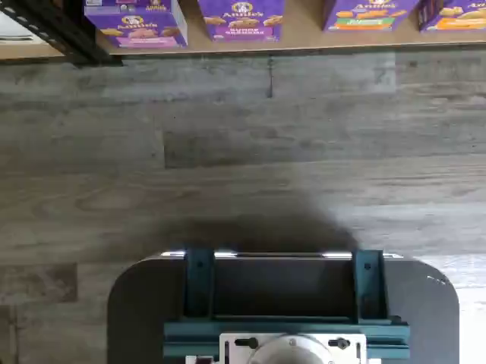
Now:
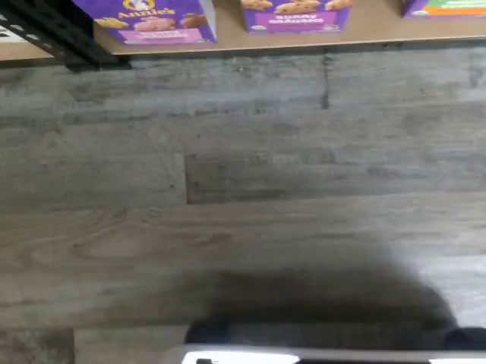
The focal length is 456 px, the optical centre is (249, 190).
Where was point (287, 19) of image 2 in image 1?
[238, 31]
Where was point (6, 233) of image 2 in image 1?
[24, 191]
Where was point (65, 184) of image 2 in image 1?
[71, 153]
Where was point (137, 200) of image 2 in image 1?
[127, 166]
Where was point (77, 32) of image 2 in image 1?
[87, 38]
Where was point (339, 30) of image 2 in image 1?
[277, 40]
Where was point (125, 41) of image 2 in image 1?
[120, 44]
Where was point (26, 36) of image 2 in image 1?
[48, 39]
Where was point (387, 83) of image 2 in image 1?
[315, 79]
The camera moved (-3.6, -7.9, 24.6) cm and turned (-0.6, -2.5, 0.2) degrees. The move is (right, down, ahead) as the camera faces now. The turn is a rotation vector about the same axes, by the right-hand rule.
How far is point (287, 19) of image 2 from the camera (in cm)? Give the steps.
Match in image 1: (238, 31)
Lens distortion: small
With the camera's turn undone = (238, 31) rotated by (0.6, 2.5, -0.2) degrees = (257, 26)
Shift in x = 257 - 287 = -30 px
Pixels from centre = 257 - 249 = 8 px
Depth = (focal length × move right - pixels from centre × move ahead) / shift = (456 × (-3.6) - 8 × 24.6) / (-30) = (-1641.6 - 196.8) / (-30) = -1838.4 / (-30) = 61.3 cm
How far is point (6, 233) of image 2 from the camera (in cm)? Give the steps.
Match in image 1: (24, 191)
Lens distortion: small
With the camera's turn undone = (24, 191) rotated by (0.6, 2.5, -0.2) degrees = (48, 187)
Shift in y = 187 - 233 = -46 px
Pixels from centre = 187 - 190 = -3 px
Depth = (focal length × move down - pixels from centre × move ahead) / shift = (456 × (-7.9) - (-3) × 24.6) / (-46) = (-3602.4 - (-73.8)) / (-46) = -3528.6 / (-46) = 76.7 cm
